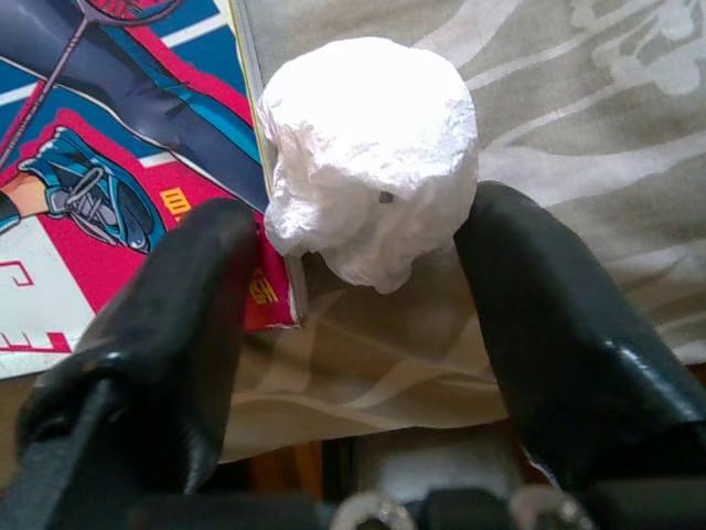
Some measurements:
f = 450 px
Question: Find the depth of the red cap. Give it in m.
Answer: Not in view.

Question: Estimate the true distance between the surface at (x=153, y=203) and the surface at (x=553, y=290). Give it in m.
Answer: Roughly 0.091 m.

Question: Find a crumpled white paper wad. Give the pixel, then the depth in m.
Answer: (x=371, y=154), 0.075 m

